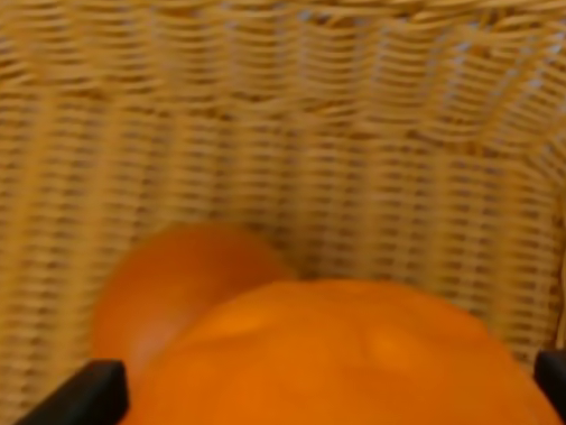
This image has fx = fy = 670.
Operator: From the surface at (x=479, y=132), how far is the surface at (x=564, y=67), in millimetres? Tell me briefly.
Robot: Just about 44 mm.
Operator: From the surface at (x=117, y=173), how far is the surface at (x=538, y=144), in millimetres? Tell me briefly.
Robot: About 165 mm, straight-line.
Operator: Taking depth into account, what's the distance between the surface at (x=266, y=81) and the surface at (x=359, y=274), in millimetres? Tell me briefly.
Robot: Roughly 80 mm in a straight line.
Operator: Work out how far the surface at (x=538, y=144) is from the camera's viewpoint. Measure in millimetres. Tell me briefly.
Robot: Looks like 262 mm.
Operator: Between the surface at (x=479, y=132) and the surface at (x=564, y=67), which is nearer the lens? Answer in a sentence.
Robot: The surface at (x=564, y=67) is closer to the camera.
